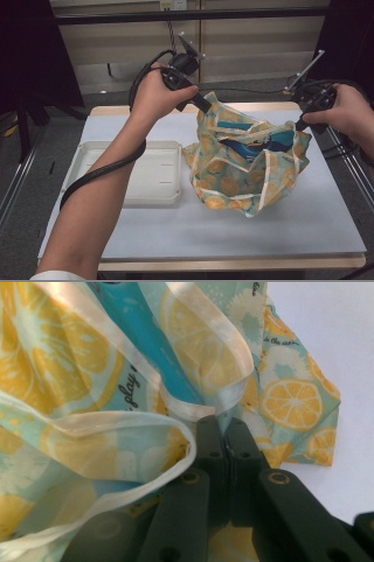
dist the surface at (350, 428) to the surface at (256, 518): 26.0 centimetres
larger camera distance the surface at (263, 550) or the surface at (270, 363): the surface at (270, 363)
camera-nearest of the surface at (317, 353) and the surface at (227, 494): the surface at (227, 494)
